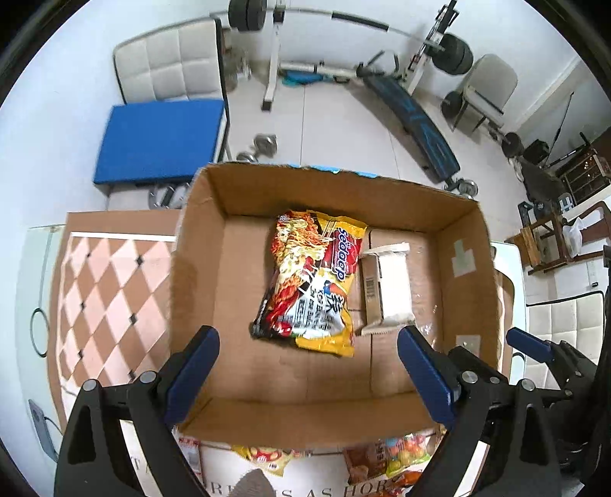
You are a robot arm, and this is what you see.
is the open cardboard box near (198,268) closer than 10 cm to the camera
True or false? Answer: False.
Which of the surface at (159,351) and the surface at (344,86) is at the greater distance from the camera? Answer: The surface at (344,86).
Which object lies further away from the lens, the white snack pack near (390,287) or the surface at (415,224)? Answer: The surface at (415,224).
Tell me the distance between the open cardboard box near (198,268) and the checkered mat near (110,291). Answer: 18.2 cm.
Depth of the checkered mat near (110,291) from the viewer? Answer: 24.8 cm.
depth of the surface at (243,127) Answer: 125.4 cm.
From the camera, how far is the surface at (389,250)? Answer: 25.9 cm.
